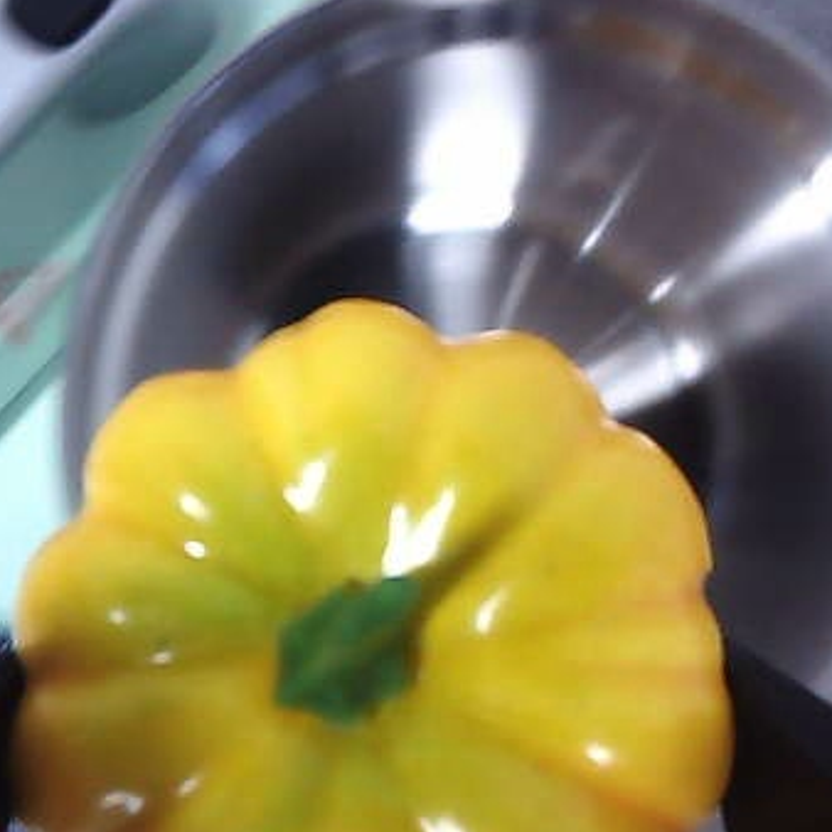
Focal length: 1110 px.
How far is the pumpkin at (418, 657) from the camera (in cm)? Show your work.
Actual size ≈ 7.1 cm
Endpoints: (23, 657), (720, 657)
Apparent size = 720 - 23 = 697 px
Depth = focal length × actual size / apparent size = 1110 × 7.1 / 697 = 11.3 cm
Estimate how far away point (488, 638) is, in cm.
10.9
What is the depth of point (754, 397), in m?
0.217
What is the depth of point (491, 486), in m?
0.113
